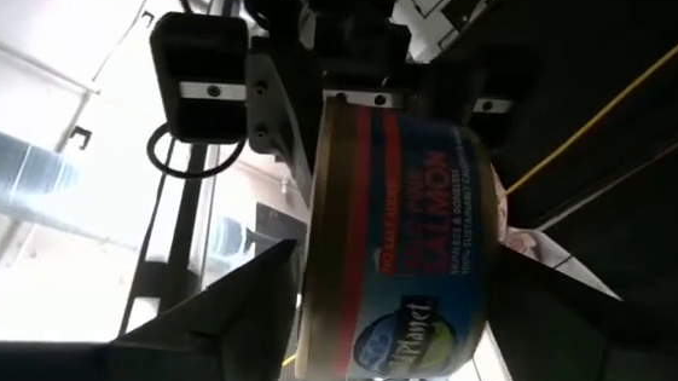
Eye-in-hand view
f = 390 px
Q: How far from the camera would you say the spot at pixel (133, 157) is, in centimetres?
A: It's 209.1 cm away.
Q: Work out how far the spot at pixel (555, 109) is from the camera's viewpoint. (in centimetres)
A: Approximately 159.7 cm.
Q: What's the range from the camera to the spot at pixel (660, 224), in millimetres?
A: The depth is 1166 mm.
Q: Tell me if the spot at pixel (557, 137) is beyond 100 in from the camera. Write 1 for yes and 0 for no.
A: 0
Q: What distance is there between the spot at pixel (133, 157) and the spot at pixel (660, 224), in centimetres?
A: Looks like 229.4 cm.
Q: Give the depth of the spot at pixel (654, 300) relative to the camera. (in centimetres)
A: The camera is 100.6 cm from the spot at pixel (654, 300).
